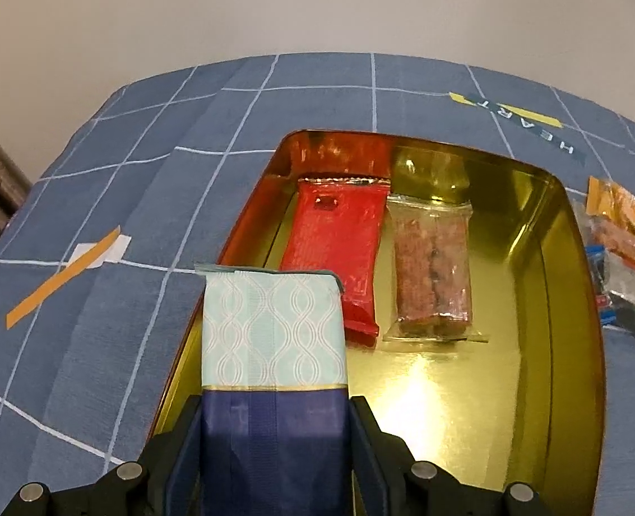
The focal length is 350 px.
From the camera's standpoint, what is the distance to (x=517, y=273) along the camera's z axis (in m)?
0.191

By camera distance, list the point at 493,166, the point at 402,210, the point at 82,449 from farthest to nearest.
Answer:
1. the point at 402,210
2. the point at 493,166
3. the point at 82,449

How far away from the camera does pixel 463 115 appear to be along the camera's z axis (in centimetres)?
30.1

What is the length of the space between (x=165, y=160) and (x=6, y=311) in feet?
0.664

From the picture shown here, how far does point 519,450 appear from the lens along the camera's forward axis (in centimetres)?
13.1

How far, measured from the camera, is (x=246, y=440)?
0.099 m

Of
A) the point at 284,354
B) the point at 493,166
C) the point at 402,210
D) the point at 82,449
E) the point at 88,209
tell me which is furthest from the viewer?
the point at 88,209

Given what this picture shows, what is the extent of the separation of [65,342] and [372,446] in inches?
8.61

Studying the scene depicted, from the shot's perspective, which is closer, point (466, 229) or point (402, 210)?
point (466, 229)

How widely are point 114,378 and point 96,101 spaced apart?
57.4 cm

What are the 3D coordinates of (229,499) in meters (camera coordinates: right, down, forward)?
(-0.026, 0.075, 0.087)

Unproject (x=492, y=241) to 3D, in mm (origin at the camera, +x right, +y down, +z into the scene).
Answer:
(114, -14, 205)

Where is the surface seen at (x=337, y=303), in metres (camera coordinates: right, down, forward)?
(0.007, 0.017, 0.128)

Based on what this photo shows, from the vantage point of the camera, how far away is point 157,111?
369 millimetres

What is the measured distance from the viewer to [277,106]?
32.8 cm

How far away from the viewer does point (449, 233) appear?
0.186 metres

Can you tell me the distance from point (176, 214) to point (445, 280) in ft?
0.625

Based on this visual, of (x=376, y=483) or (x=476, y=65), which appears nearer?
(x=376, y=483)

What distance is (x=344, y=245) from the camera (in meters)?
0.194

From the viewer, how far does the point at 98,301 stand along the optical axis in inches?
7.77

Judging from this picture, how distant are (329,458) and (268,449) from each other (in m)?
0.020

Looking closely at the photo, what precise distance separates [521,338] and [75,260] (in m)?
0.323

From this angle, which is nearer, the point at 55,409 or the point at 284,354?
the point at 284,354
